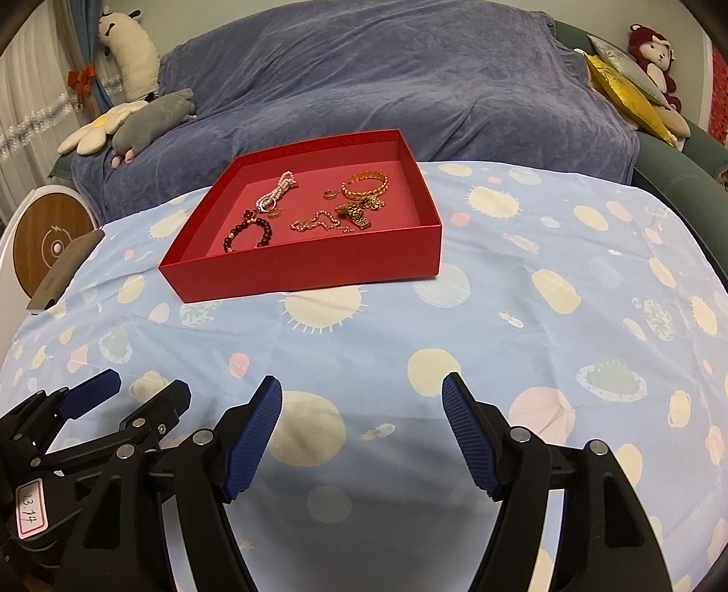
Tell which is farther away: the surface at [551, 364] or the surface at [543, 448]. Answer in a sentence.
Checking the surface at [551, 364] against the surface at [543, 448], the farther from the camera turns out to be the surface at [551, 364].
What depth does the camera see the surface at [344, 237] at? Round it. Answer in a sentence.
Looking through the camera, the surface at [344, 237] is about 20 cm away.
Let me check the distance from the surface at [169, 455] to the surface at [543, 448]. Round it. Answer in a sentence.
Measured in 3D, the distance from the surface at [169, 455] to the surface at [543, 448] is 11 cm.
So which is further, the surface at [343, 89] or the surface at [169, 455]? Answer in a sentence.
As for the surface at [343, 89] and the surface at [169, 455], the farther away is the surface at [343, 89].
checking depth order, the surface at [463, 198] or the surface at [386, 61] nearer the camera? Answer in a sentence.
The surface at [463, 198] and the surface at [386, 61] differ in depth, and the closer of them is the surface at [463, 198].
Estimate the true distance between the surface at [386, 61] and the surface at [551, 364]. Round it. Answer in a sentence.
A string stretched from the surface at [386, 61] to the surface at [551, 364] would measure 117 cm.
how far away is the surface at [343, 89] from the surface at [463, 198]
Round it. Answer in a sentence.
distance from the surface at [463, 198] to the surface at [343, 89] is roughly 80 cm
